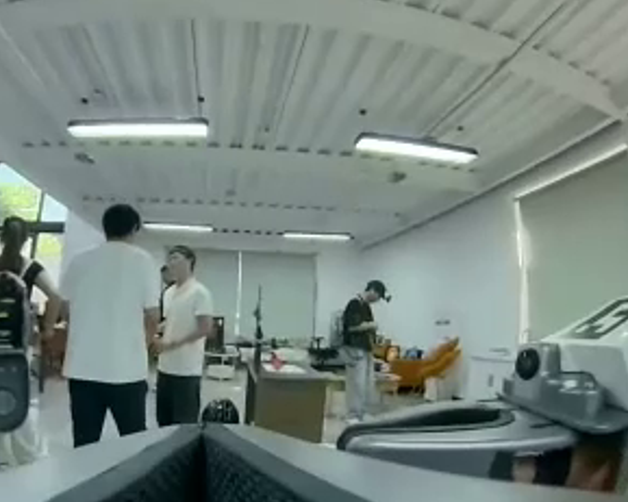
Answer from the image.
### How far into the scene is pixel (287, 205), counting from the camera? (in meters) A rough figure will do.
5.12 m.

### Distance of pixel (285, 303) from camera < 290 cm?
No.

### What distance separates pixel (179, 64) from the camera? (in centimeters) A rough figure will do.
206 cm.

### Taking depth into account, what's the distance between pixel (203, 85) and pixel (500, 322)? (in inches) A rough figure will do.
164 in.

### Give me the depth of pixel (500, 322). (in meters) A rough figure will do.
4.02 m.

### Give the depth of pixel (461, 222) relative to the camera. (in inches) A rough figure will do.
191 in.

